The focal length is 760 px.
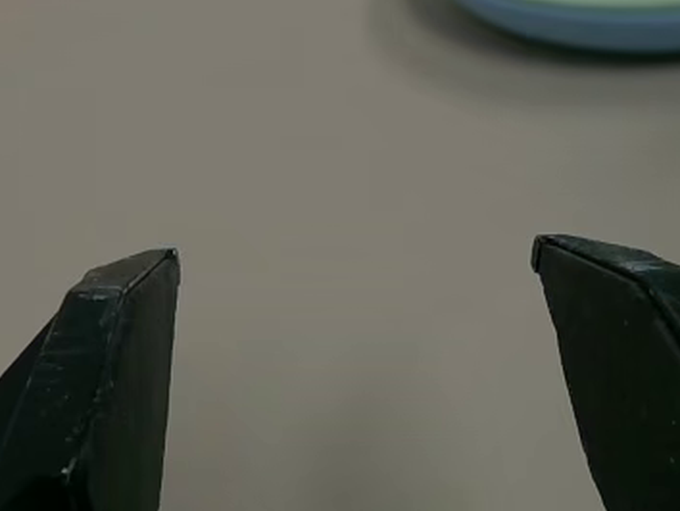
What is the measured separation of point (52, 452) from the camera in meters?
0.061

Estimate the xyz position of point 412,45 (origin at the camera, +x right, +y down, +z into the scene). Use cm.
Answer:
(3.2, -9.4, 33.5)

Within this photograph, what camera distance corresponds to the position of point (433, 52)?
1.076 feet

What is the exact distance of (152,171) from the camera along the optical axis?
0.295 metres

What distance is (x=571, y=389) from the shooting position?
3.84 inches

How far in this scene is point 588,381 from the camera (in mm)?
93

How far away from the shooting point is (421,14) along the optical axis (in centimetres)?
35.7

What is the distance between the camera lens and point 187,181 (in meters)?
0.286

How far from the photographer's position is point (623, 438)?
84mm

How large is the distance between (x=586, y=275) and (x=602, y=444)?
19 mm

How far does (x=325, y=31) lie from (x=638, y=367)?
30.6 centimetres

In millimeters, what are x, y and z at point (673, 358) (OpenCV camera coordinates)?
(31, 9, 73)

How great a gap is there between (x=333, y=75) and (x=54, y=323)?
270mm

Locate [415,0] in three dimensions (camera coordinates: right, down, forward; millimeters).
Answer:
(37, -125, 368)

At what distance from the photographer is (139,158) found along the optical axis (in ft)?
0.998
